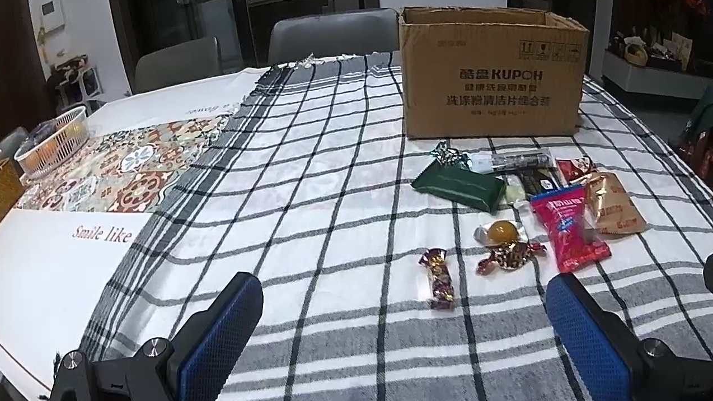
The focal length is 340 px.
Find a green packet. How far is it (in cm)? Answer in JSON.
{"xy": [465, 187], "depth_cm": 34.5}
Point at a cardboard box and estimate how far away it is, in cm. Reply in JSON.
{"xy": [478, 70], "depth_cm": 38.9}
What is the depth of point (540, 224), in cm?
30.8
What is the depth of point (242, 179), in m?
0.400
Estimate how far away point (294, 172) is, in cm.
40.8
